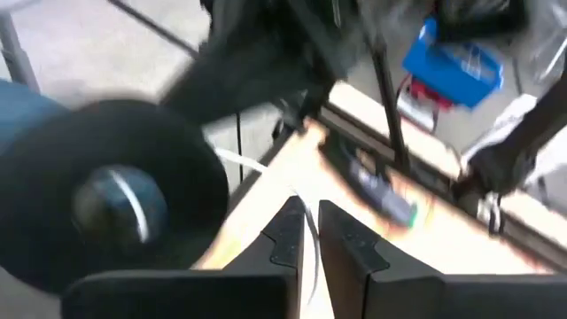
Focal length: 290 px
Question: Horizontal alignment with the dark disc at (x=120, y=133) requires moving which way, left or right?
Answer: Left, I think.

